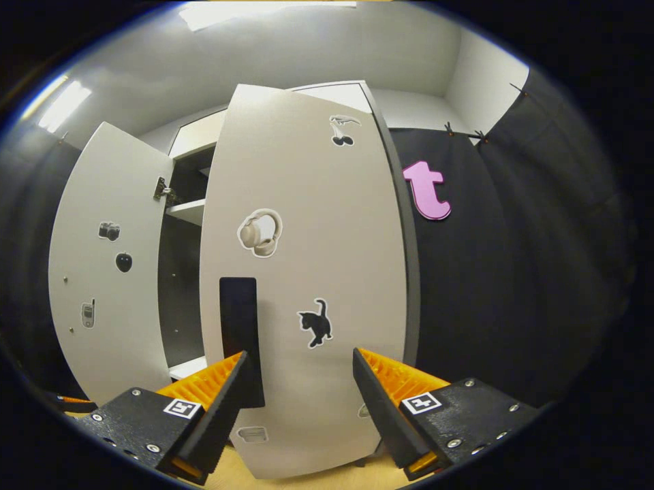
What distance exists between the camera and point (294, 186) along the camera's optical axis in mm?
218

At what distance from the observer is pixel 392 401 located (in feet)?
0.23

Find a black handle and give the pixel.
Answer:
(240, 327)

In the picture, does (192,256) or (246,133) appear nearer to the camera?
(246,133)

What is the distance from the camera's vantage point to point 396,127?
0.87 m

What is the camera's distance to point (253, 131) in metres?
0.21

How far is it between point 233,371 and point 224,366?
11 millimetres

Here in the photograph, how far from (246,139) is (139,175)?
1.087 feet

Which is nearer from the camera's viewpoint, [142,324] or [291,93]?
[291,93]

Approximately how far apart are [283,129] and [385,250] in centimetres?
20.3

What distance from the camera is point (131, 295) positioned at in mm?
293

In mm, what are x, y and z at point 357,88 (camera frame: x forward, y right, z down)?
(365, 84, -394)

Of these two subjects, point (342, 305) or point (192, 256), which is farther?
point (192, 256)

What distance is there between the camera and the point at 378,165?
0.27 metres

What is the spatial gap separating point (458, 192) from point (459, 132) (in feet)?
1.45

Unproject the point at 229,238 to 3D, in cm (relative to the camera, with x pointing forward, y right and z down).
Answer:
(18.5, -8.9, -0.7)

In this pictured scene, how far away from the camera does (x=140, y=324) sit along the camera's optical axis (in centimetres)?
29.8

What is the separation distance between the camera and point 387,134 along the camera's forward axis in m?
0.29
